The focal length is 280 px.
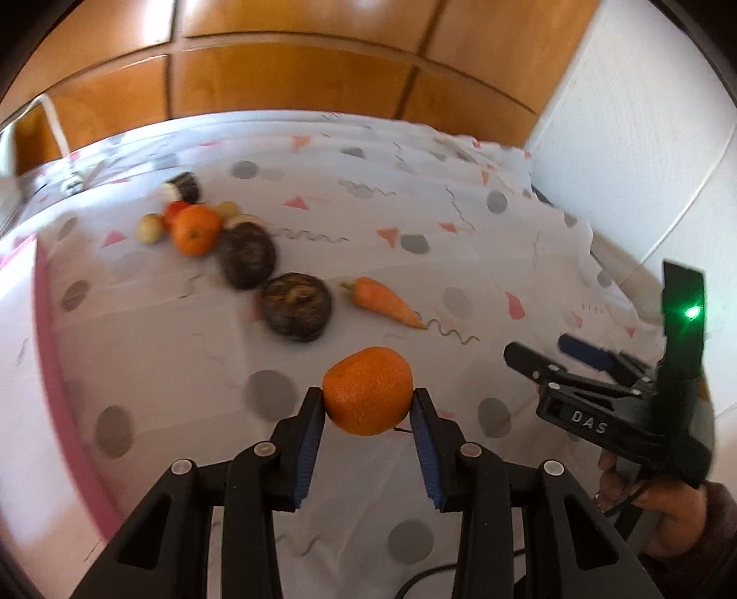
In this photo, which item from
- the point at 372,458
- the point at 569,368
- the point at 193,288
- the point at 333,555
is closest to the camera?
the point at 333,555

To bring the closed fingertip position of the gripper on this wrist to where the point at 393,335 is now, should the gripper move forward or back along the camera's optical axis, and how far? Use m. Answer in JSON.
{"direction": "forward", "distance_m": 0.064}

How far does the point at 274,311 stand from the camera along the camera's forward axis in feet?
0.519

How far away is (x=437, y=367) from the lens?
188mm

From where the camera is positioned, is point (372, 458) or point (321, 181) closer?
point (372, 458)

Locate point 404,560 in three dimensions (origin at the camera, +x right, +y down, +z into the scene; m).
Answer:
(0.021, 0.127, 0.110)

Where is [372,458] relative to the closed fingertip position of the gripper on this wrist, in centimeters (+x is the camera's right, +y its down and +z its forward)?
(0.4, 4.0, 1.1)

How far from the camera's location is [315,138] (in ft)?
0.926

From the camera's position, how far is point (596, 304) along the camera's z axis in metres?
0.314

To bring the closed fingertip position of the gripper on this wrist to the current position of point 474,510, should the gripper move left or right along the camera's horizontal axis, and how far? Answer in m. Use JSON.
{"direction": "right", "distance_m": 0.024}

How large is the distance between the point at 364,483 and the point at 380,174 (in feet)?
1.047

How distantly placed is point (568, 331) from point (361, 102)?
0.457 m

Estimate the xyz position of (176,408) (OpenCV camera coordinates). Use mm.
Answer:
(-105, 48, 126)

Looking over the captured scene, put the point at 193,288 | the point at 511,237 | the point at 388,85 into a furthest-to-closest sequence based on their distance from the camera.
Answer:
the point at 388,85 > the point at 511,237 > the point at 193,288

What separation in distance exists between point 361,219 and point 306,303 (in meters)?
0.134

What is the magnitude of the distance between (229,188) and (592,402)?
0.339 metres

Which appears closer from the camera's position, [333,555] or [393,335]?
[333,555]

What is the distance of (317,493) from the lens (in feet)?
0.404

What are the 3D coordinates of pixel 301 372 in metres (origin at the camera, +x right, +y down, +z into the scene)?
(-0.038, 0.030, 0.162)

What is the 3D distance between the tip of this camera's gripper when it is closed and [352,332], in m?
0.063

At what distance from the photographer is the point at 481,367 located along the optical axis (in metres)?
0.196

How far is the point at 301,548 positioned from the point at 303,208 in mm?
263

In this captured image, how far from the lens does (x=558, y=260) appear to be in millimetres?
335

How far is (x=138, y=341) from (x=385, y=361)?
6.08 inches

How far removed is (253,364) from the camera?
155 mm

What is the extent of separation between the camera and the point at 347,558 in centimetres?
10.5

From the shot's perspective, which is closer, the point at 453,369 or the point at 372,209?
the point at 453,369
